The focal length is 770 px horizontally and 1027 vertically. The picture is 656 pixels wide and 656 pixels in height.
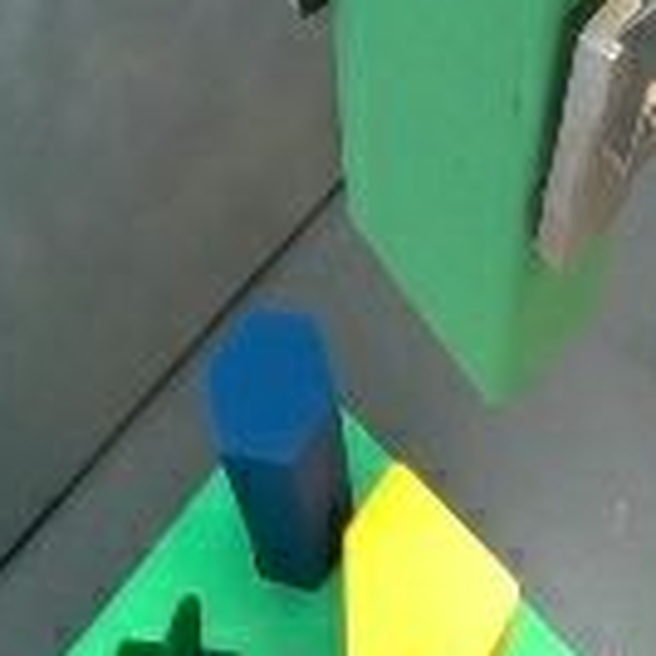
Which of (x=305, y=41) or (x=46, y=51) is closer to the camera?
(x=46, y=51)

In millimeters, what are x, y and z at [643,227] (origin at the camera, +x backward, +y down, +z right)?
(-472, -48, 202)

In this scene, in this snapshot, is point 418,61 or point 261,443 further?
point 261,443

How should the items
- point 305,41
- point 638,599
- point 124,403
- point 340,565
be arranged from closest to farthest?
1. point 340,565
2. point 638,599
3. point 124,403
4. point 305,41

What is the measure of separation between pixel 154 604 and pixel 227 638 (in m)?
0.036

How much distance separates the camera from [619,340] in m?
0.442

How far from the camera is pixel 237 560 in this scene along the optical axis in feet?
1.187

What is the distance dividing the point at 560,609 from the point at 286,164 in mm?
253

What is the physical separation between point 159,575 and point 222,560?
29 millimetres

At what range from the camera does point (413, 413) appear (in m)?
0.437

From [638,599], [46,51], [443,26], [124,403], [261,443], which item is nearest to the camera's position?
[443,26]

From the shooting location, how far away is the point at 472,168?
0.489ft

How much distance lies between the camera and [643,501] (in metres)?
0.401

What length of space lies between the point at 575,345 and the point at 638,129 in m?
0.339

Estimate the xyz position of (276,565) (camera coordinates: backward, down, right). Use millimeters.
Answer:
(-342, 76, -21)

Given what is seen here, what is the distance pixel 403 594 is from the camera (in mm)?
295

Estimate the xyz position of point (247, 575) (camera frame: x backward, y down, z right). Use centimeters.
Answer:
(-35.8, 8.3, -3.6)

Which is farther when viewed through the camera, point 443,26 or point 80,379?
point 80,379

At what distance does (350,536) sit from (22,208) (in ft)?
0.753

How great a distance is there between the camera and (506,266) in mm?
155

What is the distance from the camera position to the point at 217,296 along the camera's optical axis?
0.471 meters

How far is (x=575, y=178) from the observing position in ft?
0.411

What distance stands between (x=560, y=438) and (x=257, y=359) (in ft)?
0.686
